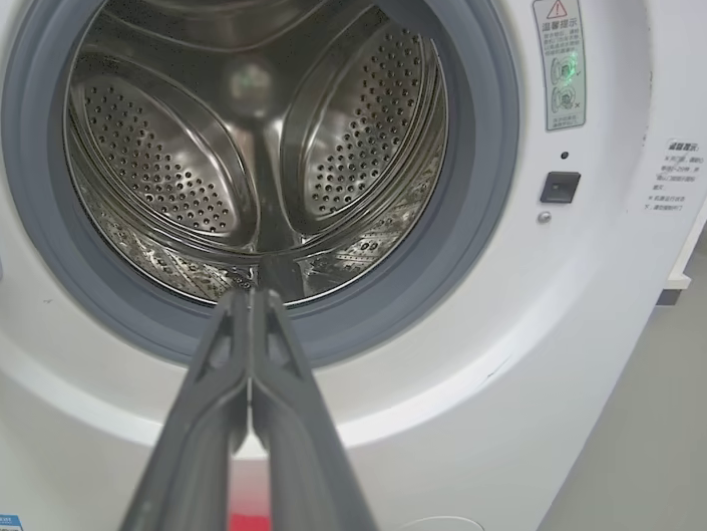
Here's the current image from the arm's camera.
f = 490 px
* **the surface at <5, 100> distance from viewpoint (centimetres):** 27.5
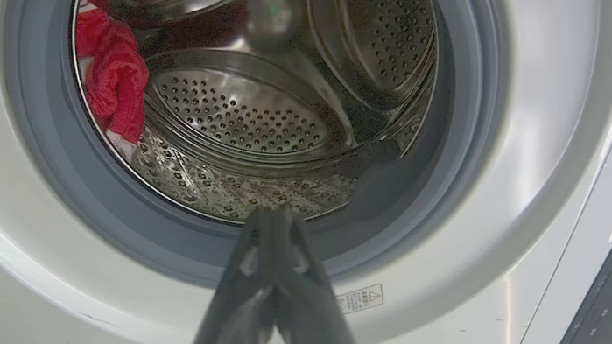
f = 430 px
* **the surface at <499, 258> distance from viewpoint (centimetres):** 35.9
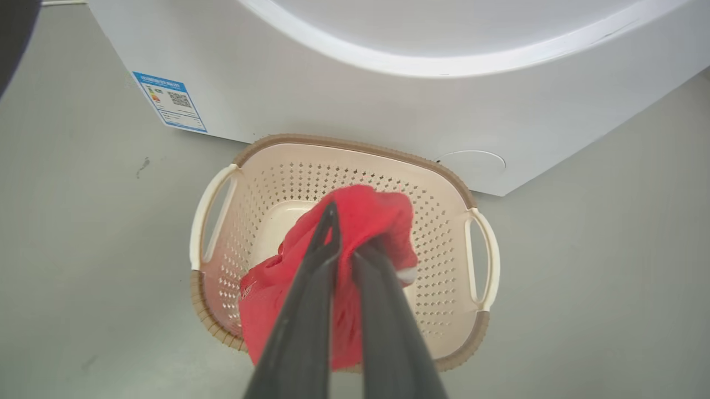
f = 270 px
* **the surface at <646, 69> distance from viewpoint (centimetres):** 25.1
